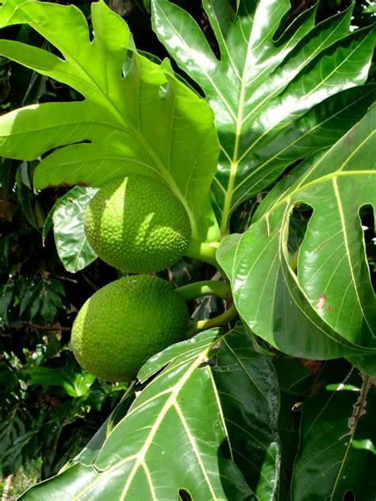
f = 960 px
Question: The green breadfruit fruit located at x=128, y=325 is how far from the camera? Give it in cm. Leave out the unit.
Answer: 114.4

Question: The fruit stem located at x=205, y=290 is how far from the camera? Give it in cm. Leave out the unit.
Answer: 122.9

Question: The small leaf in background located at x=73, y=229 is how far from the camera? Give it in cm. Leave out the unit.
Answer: 149.1

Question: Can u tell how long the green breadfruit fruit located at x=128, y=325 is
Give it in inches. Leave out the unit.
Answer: 5.7

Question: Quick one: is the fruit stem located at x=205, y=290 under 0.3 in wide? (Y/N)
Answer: N.

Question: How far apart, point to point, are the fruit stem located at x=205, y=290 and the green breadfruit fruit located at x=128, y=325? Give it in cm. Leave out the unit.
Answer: 13.2

